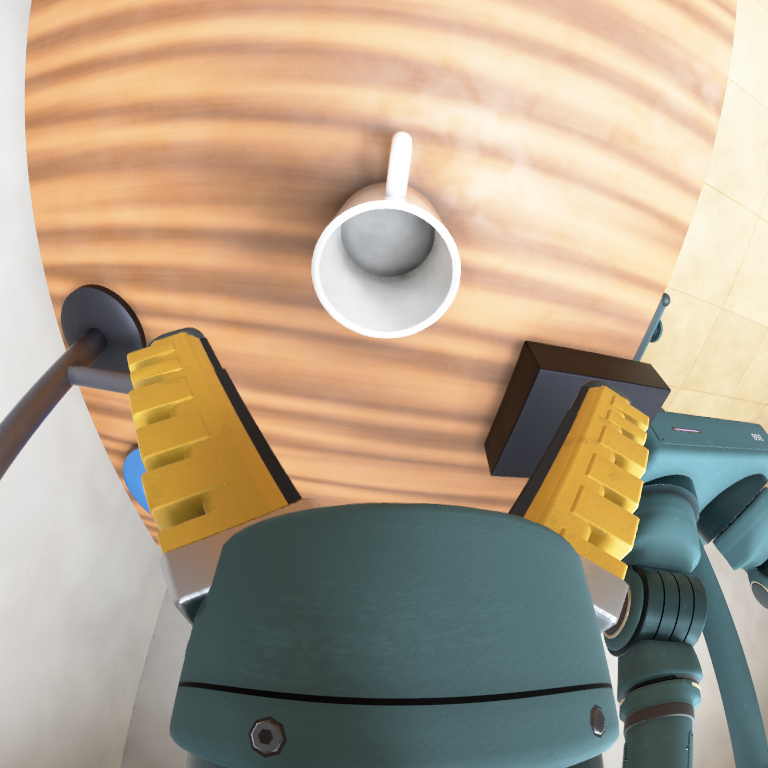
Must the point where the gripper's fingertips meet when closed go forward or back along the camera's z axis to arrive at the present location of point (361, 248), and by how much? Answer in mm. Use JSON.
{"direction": "forward", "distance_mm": 158}

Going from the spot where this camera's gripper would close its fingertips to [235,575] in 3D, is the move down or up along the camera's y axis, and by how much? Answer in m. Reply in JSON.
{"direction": "down", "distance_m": 0.021}

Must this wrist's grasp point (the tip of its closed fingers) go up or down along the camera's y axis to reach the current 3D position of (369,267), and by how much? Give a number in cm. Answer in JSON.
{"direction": "up", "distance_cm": 9.0}

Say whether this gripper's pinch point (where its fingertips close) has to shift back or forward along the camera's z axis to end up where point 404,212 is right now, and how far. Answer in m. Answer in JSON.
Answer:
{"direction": "forward", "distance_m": 0.141}

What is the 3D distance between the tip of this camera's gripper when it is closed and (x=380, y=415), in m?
0.265

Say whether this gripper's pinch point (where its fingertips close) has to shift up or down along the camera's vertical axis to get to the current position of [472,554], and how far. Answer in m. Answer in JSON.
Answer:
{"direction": "down", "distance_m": 0.016}

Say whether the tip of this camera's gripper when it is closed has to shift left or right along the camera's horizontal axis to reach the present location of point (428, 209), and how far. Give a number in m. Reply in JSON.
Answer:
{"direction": "right", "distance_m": 0.020}

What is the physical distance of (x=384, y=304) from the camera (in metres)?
0.253

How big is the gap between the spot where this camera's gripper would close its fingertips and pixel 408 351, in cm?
22.2

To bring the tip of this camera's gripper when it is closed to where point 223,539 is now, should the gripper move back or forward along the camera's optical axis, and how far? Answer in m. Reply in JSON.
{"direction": "back", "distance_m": 0.065}

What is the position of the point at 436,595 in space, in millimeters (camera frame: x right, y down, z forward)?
(5, 22, 36)

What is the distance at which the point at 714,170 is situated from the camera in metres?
0.925

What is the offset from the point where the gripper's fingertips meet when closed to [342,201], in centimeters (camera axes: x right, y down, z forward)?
(-3.3, -13.4, 14.2)

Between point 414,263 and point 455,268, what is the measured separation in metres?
0.089

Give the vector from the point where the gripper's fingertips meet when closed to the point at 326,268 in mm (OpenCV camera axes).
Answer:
(-37, -71, 105)

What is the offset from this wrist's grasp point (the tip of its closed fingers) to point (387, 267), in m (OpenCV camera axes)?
(-0.001, -0.090, 0.167)

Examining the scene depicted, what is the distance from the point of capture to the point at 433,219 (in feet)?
0.605

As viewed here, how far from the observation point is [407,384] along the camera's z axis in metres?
0.358

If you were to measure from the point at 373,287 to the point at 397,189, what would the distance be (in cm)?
9.3

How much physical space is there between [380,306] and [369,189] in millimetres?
76
